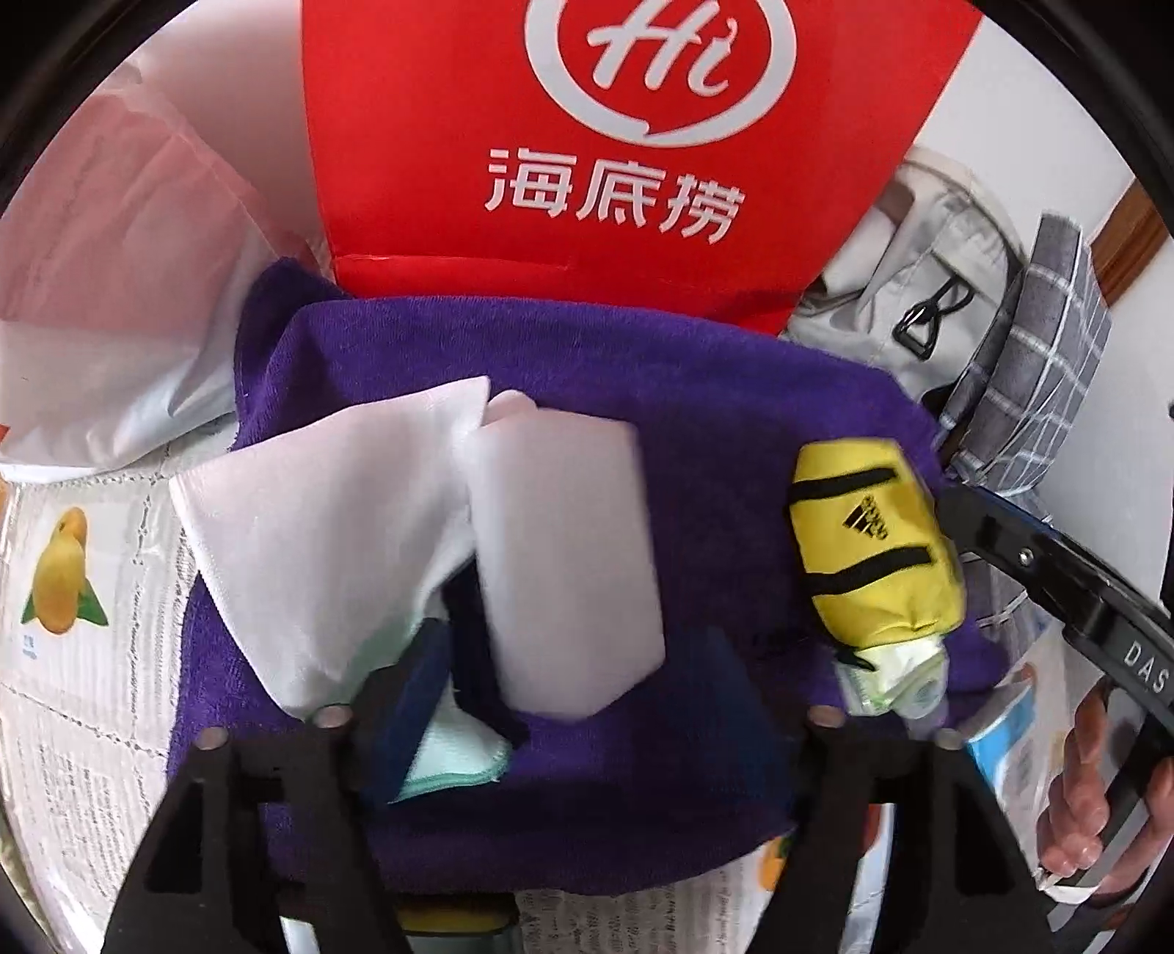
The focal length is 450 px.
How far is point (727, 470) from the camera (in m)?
0.203
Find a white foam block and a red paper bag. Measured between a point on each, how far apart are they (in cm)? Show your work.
White foam block: pixel (556, 481), depth ~ 11.6 cm
Red paper bag: pixel (687, 157), depth ~ 12.0 cm
Offset across the image ~ 12.5 cm
Depth offset = 12.0 - 11.6 = 0.4 cm
Distance = sqrt(offset across the image**2 + depth offset**2) = sqrt(12.5**2 + 0.4**2) = 12.5 cm
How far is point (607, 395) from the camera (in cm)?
19.9
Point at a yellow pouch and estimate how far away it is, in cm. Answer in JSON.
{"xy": [882, 571], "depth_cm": 15.0}
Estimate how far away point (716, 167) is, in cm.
12.3
